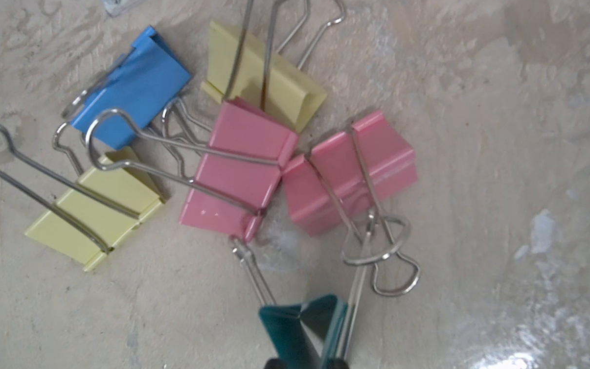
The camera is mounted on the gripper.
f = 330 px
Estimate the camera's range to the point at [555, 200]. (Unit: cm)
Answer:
12.9 cm.
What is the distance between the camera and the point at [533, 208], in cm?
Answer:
13.0 cm.
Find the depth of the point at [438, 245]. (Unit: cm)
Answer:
13.7 cm.
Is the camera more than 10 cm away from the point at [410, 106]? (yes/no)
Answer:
Yes.
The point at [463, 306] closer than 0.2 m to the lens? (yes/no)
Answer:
Yes.
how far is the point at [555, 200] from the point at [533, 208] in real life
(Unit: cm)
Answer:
0.9 cm.
